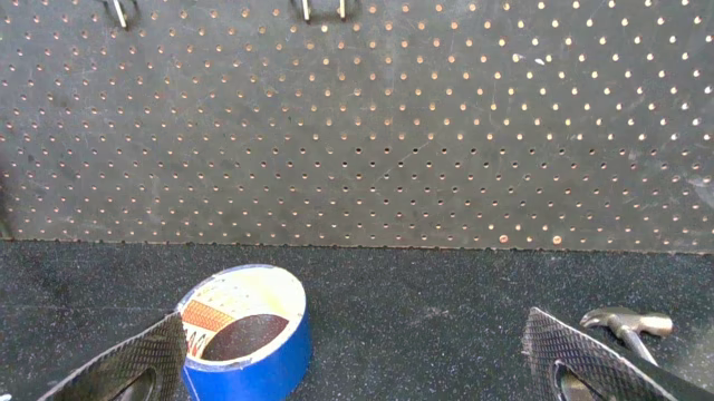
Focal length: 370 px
Tell me the name of whichever is farther from the gripper's fingertips, the blue tape roll at (259,377) or the pegboard at (470,124). Answer: The pegboard.
Would the hammer at (626,322) remain out of reach after the fingertips travel 100 millimetres straight toward it? (Y/N) Answer: Y.
